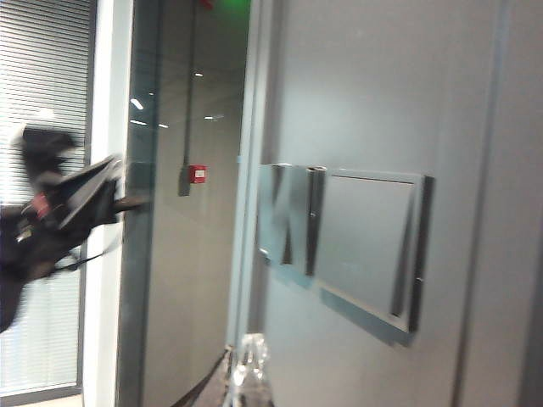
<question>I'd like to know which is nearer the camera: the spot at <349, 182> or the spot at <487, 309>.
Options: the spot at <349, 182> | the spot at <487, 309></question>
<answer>the spot at <487, 309></answer>
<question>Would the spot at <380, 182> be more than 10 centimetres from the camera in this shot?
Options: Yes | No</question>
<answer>Yes</answer>
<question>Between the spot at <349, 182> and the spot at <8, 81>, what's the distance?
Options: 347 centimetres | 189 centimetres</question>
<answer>189 centimetres</answer>
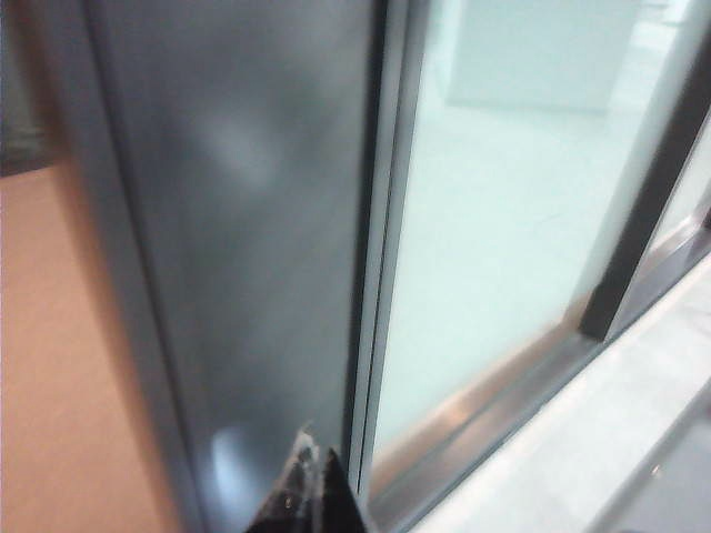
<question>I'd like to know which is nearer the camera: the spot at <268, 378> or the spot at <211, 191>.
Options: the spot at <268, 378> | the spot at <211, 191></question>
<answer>the spot at <211, 191></answer>
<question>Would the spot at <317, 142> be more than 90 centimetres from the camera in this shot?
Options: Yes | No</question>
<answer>No</answer>
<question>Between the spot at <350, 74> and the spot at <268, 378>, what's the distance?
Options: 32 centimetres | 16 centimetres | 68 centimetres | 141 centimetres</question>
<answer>32 centimetres</answer>
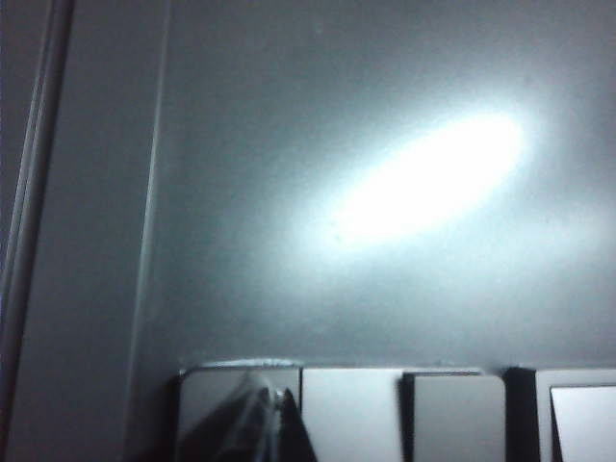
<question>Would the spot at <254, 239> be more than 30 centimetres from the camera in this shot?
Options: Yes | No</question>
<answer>No</answer>
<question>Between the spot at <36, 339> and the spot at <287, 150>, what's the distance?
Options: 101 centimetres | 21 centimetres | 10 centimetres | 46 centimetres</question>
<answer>10 centimetres</answer>
